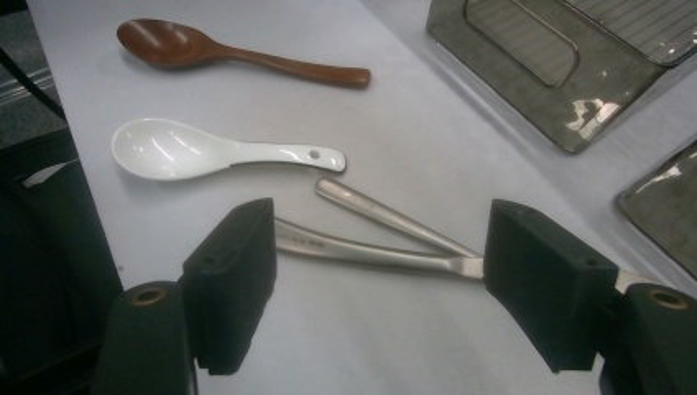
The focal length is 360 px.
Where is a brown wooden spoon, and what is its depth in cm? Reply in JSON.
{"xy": [168, 45], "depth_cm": 24.8}
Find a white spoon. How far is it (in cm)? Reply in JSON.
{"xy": [163, 150], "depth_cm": 21.0}
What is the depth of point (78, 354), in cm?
19.6
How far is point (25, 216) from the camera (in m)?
0.237
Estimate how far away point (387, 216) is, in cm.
20.7
